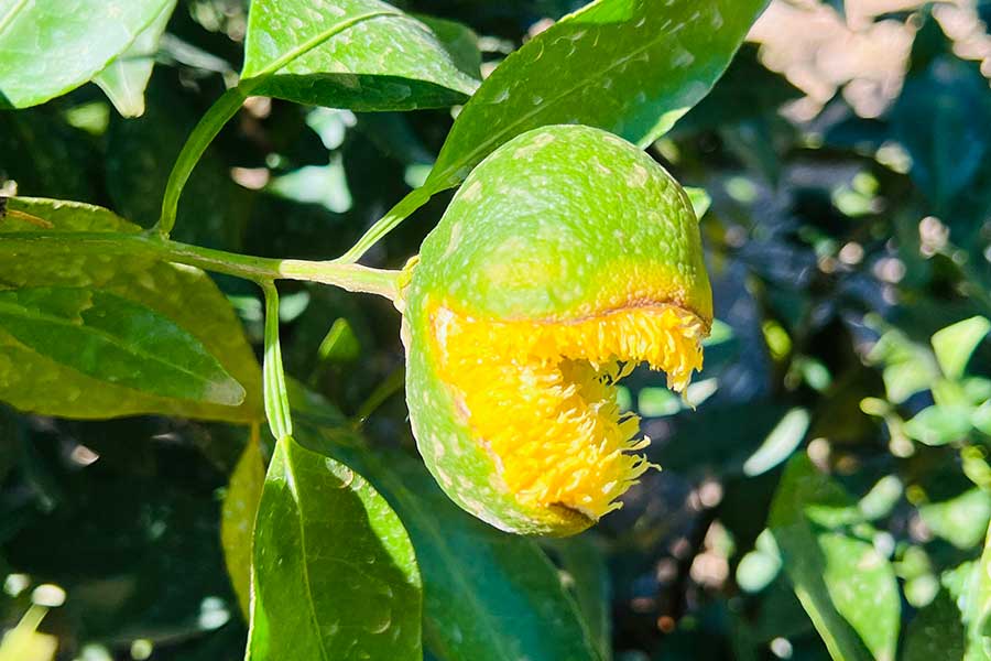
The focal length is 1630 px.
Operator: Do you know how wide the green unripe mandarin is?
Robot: ~5.5cm
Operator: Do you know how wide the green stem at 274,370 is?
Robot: ~0.3cm
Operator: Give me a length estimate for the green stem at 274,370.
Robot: ~2.5cm
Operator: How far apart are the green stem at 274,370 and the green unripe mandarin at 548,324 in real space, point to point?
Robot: ~6.0cm
